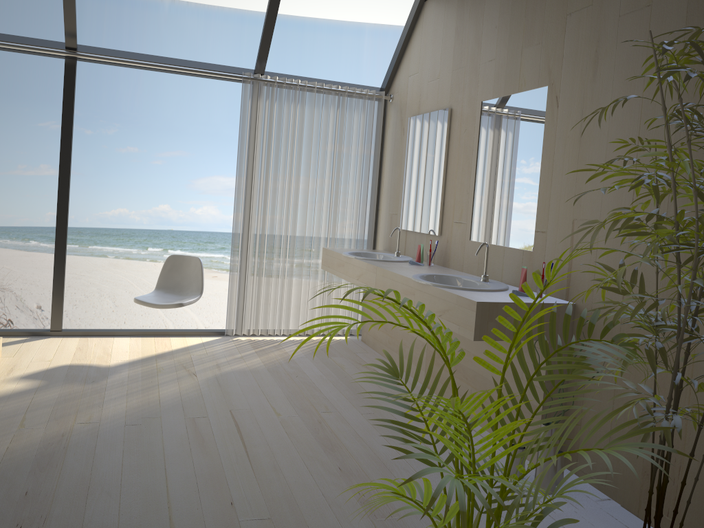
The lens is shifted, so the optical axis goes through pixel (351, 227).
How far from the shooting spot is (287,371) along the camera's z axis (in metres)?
4.07

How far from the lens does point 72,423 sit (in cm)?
294

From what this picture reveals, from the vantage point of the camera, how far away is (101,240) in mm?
14127

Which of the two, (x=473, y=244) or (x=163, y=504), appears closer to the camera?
(x=163, y=504)

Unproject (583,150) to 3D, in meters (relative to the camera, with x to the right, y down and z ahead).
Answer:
(1.09, -0.36, 2.87)

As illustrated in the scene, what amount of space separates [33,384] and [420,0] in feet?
12.1

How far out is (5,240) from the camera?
13.2m

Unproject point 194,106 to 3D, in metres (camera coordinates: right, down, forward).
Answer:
(-3.77, -2.90, 14.55)

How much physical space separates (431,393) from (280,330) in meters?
3.51

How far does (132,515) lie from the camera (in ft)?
7.11

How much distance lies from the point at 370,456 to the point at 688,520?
4.25ft

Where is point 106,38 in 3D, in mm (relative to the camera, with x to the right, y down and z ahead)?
(-5595, -4295, 13855)

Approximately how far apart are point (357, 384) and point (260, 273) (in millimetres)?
1408

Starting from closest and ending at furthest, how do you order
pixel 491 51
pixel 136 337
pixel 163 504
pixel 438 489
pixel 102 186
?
pixel 438 489, pixel 163 504, pixel 491 51, pixel 136 337, pixel 102 186

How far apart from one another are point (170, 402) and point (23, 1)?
12.8 metres

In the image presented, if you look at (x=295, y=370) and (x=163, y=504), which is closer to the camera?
(x=163, y=504)

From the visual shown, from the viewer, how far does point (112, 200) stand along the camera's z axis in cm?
1416

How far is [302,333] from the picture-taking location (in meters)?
5.02

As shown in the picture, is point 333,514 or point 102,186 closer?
point 333,514

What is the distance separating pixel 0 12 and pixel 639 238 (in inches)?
567

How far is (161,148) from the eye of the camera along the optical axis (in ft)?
47.3

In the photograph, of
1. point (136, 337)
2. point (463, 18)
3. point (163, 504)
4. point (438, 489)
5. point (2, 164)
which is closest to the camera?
point (438, 489)

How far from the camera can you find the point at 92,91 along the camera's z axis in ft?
45.3
